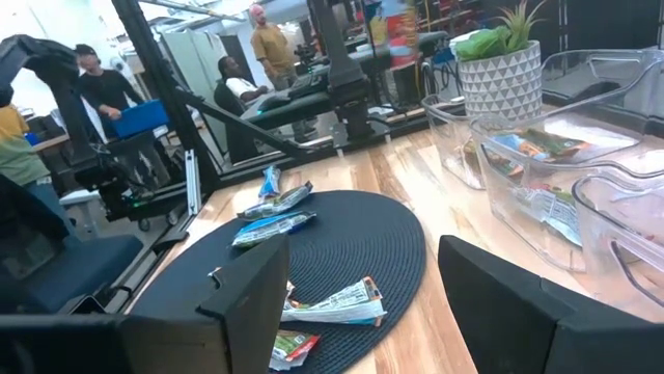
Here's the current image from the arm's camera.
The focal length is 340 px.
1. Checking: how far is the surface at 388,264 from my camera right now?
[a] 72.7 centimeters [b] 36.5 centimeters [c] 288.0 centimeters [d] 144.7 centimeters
[b] 36.5 centimeters
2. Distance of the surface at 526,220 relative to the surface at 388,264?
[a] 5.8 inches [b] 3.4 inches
[a] 5.8 inches
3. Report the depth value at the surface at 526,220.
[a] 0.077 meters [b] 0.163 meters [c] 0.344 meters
[c] 0.344 meters
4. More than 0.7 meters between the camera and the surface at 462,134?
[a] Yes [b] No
[b] No
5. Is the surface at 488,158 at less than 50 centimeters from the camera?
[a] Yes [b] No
[a] Yes
